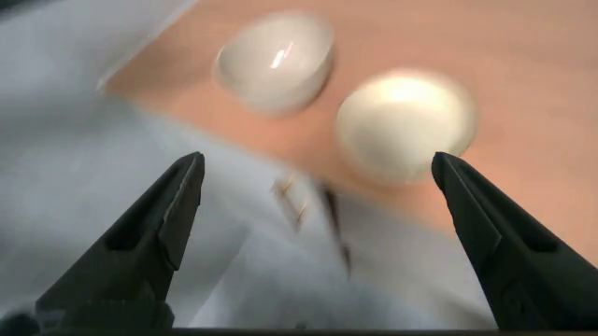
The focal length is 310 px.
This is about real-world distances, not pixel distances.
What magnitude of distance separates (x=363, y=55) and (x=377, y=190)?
9.91 inches

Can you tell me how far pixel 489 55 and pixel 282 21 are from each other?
29.6 cm

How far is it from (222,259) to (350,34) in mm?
861

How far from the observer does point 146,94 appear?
1.717 ft

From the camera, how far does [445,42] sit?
17.92 inches

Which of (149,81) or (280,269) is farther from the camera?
(280,269)

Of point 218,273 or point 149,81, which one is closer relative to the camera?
point 149,81

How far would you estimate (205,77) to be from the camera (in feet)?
1.722

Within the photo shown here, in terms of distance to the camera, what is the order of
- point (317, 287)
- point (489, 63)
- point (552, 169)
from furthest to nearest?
point (317, 287)
point (489, 63)
point (552, 169)

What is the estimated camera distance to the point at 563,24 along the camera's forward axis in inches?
16.93

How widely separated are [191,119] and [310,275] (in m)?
0.765

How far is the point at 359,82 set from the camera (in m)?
0.434

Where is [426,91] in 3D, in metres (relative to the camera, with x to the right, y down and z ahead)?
(0.160, -0.095, 0.378)

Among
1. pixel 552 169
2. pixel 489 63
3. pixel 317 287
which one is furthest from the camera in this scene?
pixel 317 287

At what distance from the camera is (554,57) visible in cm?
39.3

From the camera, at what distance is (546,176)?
29.4 cm

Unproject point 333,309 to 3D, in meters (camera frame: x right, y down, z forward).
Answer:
(0.114, 0.447, 0.977)

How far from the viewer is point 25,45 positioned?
43.7 centimetres

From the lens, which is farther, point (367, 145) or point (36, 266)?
point (36, 266)

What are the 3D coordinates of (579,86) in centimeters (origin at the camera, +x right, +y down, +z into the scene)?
(32.9, -9.7, 35.6)

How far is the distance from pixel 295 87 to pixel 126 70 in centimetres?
36.7

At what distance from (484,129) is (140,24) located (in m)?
0.568

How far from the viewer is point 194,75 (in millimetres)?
533
